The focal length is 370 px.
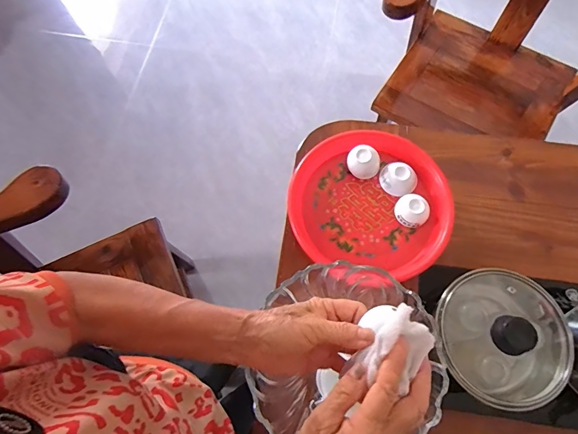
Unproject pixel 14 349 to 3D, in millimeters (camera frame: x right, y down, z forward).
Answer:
(-196, 95, 267)

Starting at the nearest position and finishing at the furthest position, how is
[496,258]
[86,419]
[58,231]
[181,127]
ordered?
[86,419] < [496,258] < [58,231] < [181,127]

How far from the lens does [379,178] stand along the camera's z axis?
61.6 cm

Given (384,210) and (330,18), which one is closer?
(384,210)

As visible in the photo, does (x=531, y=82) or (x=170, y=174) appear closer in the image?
(x=531, y=82)

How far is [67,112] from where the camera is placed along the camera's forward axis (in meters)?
1.578

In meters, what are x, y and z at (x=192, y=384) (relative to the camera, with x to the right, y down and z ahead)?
(-0.117, 0.202, 0.450)

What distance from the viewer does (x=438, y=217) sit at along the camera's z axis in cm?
58.4

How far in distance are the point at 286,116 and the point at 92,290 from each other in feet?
4.092

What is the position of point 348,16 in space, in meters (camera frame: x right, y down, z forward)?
(0.289, -0.969, 1.740)

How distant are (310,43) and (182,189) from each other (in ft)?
2.849

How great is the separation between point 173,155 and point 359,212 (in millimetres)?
1047

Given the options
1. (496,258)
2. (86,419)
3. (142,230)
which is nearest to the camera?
(86,419)

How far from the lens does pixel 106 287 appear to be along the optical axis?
34.4 cm

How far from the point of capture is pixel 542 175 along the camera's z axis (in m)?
0.613

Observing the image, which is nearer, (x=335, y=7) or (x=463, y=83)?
(x=463, y=83)

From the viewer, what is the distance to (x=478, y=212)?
0.587m

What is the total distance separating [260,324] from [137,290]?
0.124 metres

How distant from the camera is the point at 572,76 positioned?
106.0cm

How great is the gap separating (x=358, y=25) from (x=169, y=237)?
4.253 feet

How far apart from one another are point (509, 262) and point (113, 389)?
55.6 centimetres

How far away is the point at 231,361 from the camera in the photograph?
33.9 centimetres

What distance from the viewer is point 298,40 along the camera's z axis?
1.618m
